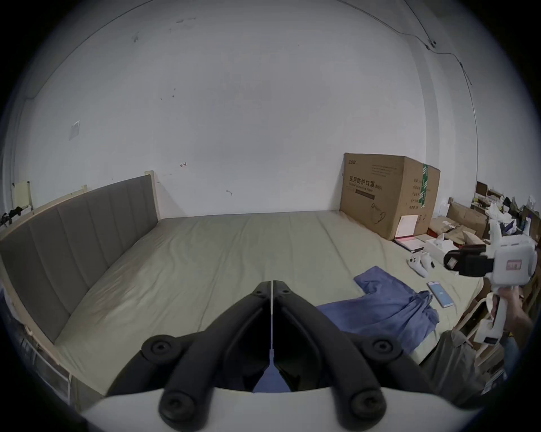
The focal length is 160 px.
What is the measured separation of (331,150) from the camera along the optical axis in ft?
3.764

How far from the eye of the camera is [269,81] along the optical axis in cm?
88.5

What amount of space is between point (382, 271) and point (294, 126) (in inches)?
41.54

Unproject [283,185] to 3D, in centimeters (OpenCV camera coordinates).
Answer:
(9.3, -23.6, 117.9)

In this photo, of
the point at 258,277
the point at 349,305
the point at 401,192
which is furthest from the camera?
the point at 401,192

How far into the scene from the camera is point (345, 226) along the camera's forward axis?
37.95 inches

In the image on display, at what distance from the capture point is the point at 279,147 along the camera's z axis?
1.080 meters

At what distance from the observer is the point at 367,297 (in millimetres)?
406

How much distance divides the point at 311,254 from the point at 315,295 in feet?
0.760

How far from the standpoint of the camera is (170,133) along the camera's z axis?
89.5cm

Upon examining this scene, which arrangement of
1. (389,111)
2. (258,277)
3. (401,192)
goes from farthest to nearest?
(389,111)
(401,192)
(258,277)

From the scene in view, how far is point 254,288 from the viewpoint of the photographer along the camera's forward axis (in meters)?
0.474

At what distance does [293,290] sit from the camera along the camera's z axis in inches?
18.56

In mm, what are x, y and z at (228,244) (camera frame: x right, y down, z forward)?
(-198, 132, 737)

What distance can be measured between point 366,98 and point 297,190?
108.9 centimetres

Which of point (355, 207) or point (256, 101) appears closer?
point (256, 101)

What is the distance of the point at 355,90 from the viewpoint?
96.5cm

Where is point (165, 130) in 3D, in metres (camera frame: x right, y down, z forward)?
(-0.755, -0.622, 0.877)

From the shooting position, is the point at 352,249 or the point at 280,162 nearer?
the point at 352,249

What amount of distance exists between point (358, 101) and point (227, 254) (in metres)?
1.525

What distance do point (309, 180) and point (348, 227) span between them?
0.471 metres

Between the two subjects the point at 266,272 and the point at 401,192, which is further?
the point at 401,192

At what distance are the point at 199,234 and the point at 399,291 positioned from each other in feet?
3.140
